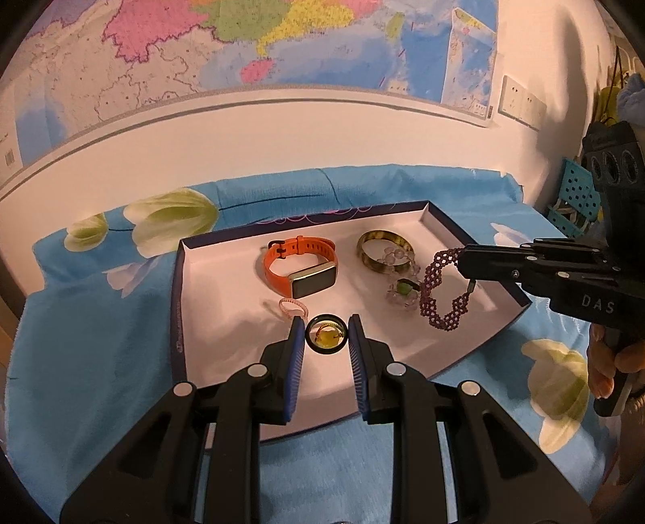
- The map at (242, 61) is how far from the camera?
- 19.2 cm
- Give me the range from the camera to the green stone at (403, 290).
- 21.1 cm
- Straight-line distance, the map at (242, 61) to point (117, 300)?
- 28.0 cm
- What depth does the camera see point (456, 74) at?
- 27.2 cm
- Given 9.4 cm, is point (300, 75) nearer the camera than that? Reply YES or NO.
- NO
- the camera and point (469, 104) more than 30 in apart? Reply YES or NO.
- NO
